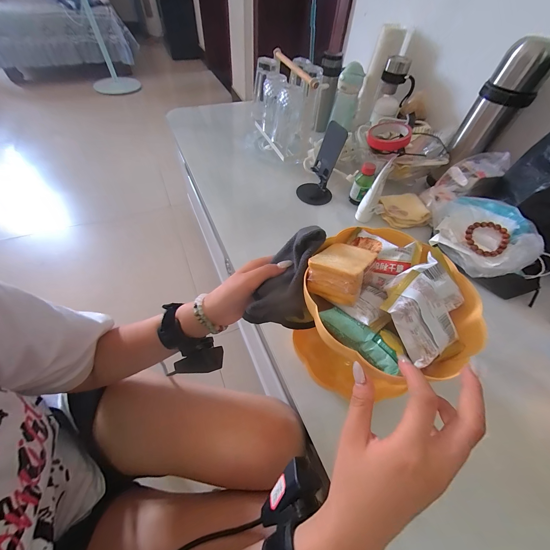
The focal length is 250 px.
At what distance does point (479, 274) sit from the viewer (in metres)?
0.447

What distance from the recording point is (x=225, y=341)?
0.918 meters

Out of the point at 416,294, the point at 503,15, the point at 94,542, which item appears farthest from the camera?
the point at 503,15

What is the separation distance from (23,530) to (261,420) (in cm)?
23.7

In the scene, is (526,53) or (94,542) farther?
(526,53)

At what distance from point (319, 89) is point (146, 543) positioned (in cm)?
91.8

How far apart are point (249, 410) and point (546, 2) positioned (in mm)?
1597

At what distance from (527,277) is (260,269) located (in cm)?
50.7

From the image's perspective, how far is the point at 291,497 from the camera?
0.235m

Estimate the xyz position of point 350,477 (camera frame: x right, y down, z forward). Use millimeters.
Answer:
(56, 151, 183)

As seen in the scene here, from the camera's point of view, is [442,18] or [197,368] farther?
[442,18]

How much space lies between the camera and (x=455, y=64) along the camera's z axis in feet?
3.265

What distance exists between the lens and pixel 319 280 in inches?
10.10

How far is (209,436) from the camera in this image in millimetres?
315

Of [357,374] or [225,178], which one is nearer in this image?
[357,374]

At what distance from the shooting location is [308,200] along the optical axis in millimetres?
627

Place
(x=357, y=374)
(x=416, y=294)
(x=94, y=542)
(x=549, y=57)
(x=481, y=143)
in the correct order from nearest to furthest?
(x=357, y=374), (x=416, y=294), (x=94, y=542), (x=549, y=57), (x=481, y=143)

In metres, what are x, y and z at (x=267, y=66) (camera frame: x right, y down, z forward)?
(-0.020, -0.555, 0.651)

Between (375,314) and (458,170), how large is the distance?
485 millimetres

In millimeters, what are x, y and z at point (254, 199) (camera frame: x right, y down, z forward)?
(-103, -379, 1226)

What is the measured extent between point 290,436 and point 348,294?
0.694ft

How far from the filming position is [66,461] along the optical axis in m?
0.315

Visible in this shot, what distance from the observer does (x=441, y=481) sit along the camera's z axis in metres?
0.173
